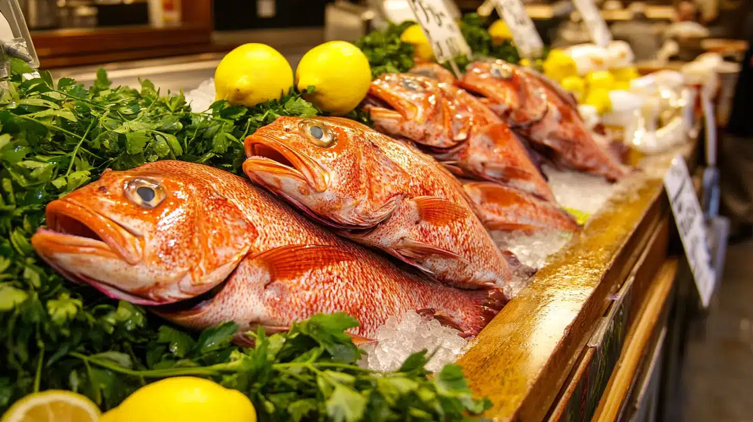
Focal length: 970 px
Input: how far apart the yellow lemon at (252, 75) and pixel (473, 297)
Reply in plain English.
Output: 0.281 meters
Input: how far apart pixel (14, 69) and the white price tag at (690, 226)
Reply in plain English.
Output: 0.876 meters
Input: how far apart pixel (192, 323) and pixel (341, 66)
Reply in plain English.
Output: 0.321 meters
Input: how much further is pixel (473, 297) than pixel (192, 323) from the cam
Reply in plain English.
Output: Around 0.156 meters, I think.
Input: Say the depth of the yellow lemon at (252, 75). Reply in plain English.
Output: Roughly 0.874 meters.
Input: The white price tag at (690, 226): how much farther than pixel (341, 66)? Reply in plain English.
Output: 0.359 meters farther.
